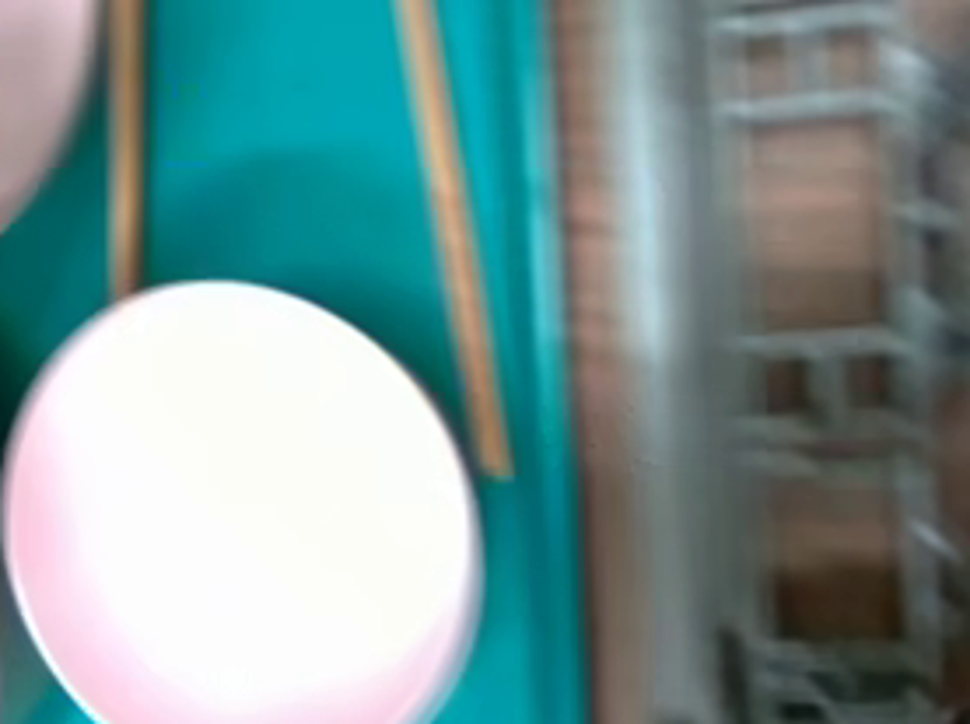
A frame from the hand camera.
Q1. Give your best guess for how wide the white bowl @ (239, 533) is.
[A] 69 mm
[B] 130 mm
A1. B

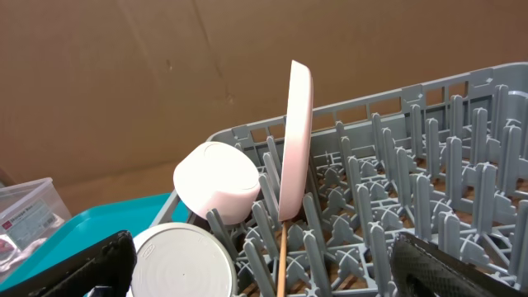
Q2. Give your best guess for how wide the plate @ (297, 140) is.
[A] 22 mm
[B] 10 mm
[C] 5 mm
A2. A

